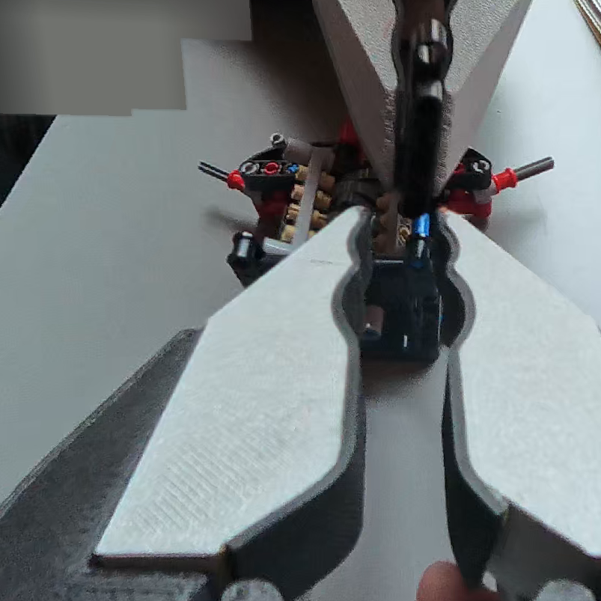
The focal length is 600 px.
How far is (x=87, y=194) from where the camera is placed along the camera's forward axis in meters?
0.265

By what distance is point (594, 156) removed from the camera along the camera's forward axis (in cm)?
21.1

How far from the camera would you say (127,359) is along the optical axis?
0.216 metres

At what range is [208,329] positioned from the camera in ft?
0.326

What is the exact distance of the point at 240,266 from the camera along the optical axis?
0.174 meters

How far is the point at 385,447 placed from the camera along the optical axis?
17.5cm

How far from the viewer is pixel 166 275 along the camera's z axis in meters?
0.231

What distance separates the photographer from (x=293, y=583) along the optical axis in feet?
0.241

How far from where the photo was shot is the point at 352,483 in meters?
0.077
